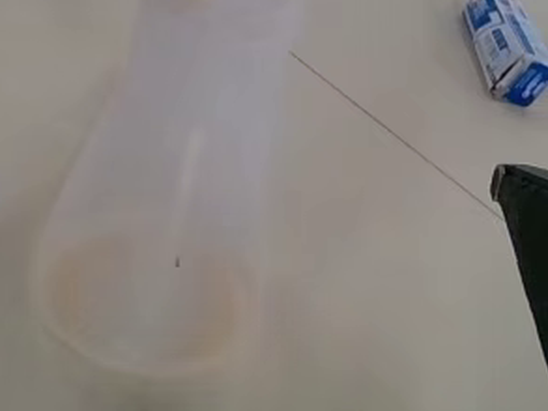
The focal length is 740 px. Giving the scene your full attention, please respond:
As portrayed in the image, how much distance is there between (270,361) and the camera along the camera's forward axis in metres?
0.28

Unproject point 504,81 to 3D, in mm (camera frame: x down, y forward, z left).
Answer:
(-86, 512, -156)

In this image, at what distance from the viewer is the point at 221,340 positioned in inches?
10.92

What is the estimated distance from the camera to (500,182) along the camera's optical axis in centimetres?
10.6

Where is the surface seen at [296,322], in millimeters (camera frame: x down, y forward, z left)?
(45, 295, -8)

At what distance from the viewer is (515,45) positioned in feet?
1.71

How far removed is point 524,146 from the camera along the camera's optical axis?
0.48m

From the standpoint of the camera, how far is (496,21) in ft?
1.84

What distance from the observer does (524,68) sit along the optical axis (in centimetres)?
50.6

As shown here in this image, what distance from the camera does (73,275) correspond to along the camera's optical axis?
278 millimetres

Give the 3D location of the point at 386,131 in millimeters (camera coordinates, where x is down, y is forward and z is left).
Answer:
(-44, 435, -65)

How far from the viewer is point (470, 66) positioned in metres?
0.55
